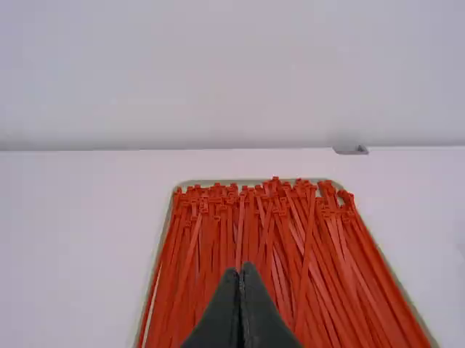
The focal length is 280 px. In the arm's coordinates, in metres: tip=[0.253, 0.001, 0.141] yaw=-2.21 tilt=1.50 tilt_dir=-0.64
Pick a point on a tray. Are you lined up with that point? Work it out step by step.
Tray: pixel (218, 181)
Going straight down, the gripper lands: below the image
Offset right in the image ≈ -0.033 m
Offset up in the image ≈ 0.322 m
Image right, in the arm's axes = (cos(yaw), sin(yaw)) = (cos(-2.21), sin(-2.21)) = (-0.597, -0.803)
Image up, in the arm's axes = (-sin(yaw), cos(yaw)) = (0.803, -0.597)
Move = offset right × image right + offset up × image up = -0.033 × (-0.597, -0.803) + 0.322 × (0.803, -0.597) = (0.278, -0.166) m
Target = tip + move = (0.253, 0.001) + (0.278, -0.166) = (0.531, -0.165) m
Length of the move = √(0.278² + (-0.166)²) = 0.324 m
Lined up (within 0.02 m)? 0.324 ≥ 0.02, so no
